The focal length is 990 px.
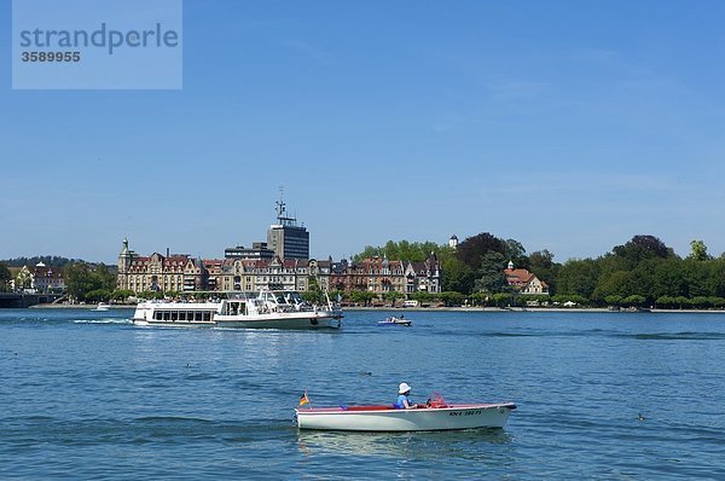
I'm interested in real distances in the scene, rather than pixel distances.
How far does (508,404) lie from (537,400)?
35.3ft

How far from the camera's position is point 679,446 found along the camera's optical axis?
36.7 meters

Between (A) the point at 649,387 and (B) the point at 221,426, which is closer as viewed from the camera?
(B) the point at 221,426

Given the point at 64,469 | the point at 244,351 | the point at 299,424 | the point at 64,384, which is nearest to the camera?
the point at 64,469

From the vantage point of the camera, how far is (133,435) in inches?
1496

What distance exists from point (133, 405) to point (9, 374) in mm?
18243

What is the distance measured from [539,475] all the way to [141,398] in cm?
2309

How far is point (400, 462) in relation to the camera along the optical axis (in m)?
33.6

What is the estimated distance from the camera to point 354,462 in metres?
33.4

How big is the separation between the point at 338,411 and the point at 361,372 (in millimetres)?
23670

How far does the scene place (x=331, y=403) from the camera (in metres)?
46.4

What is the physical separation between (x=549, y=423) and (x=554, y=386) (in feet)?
45.5

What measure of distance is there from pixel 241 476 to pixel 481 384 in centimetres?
2619

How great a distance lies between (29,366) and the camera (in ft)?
215

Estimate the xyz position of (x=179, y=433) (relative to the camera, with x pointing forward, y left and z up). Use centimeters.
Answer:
(3838, 706, -744)

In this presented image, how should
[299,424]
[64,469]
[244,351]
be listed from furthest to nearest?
[244,351]
[299,424]
[64,469]

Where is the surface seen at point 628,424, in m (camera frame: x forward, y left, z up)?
(41.09, -11.01, -7.61)

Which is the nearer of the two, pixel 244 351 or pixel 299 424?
pixel 299 424

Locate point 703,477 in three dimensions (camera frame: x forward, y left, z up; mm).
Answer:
(31484, -10804, -7515)

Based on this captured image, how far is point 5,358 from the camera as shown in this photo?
72.6 metres

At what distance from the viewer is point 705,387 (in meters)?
55.5

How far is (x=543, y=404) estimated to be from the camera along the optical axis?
46.8m

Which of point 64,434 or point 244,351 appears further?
point 244,351
